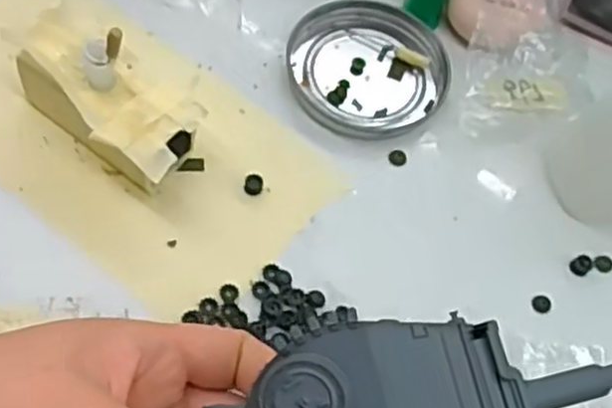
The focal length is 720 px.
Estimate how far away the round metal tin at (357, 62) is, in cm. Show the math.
Edges: (286, 69), (450, 69)
Real size ≈ 8.1 cm
Size in pixels = 450 − 286 = 164 px
Distance from the camera = focal length × real size ÷ size in pixels = 720 × 8.1 ÷ 164 = 35.6 cm
